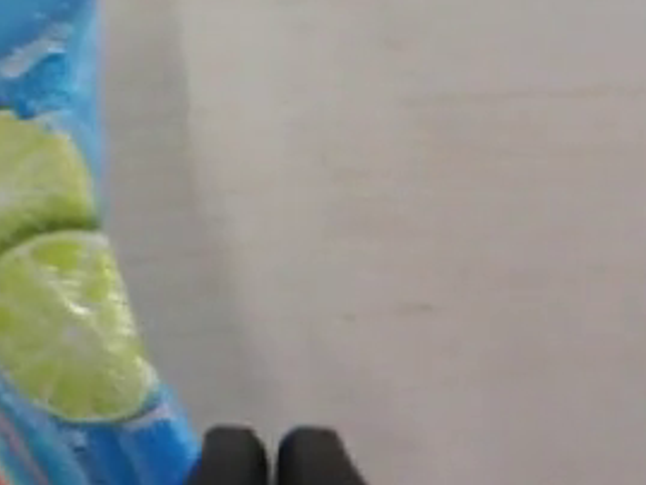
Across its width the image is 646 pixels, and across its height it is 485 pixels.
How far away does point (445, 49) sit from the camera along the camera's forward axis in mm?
236

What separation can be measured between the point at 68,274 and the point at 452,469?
0.107 m

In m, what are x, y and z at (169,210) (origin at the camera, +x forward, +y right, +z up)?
(0.223, -0.029, 0.006)

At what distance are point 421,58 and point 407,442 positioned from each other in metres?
0.076

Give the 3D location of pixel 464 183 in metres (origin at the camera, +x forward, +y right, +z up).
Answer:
(0.237, 0.028, 0.012)

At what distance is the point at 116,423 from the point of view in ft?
0.532

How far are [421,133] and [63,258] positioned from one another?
9.7 centimetres

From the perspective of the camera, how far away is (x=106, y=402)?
0.529 feet

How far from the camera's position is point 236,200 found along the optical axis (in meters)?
0.226

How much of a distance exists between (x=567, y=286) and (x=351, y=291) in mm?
44

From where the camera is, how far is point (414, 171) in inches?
9.22

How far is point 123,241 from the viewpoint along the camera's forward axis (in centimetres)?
22.1

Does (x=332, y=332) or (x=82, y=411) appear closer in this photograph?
(x=82, y=411)

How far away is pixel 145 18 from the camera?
0.222 m

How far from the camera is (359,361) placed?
233 mm

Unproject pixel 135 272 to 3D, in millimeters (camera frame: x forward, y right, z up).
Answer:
(222, -35, -6)

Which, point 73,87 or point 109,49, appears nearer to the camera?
point 73,87

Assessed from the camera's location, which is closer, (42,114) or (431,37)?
(42,114)

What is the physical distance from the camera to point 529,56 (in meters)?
0.240

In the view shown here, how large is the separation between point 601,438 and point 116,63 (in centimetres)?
12.1
